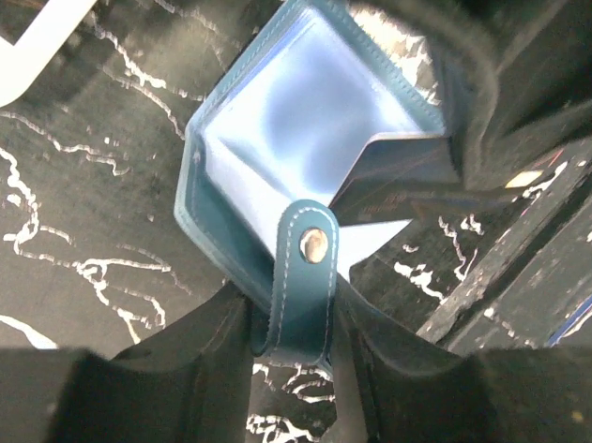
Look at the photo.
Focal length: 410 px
I'm trying to figure out if pixel (x=524, y=241) or pixel (x=44, y=310) is closer to the camera. Which?
[a] pixel (x=44, y=310) [b] pixel (x=524, y=241)
a

I'm trying to figure out if pixel (x=584, y=199) or pixel (x=271, y=107) is closer to the camera. Which?
[a] pixel (x=271, y=107) [b] pixel (x=584, y=199)
a

I'm trying to figure out if pixel (x=144, y=285) or pixel (x=104, y=138) is closer to the camera. Which?
[a] pixel (x=104, y=138) [b] pixel (x=144, y=285)
a

Tell me how far into the scene pixel (x=136, y=204) sits, measured from the camera.
[a] 0.18 m [b] 0.12 m
a

